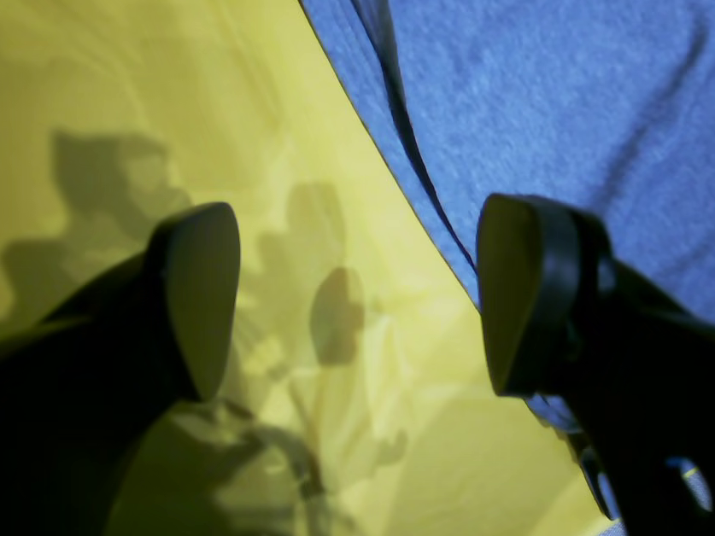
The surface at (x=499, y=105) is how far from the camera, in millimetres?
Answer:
226
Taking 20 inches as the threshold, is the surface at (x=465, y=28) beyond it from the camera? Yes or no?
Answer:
no
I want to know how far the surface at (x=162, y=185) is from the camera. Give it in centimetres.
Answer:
18.8
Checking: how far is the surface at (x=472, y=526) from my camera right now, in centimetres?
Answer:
23.0
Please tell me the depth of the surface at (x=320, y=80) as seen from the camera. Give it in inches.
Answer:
8.0
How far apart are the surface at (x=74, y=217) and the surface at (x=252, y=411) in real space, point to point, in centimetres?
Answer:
10.6
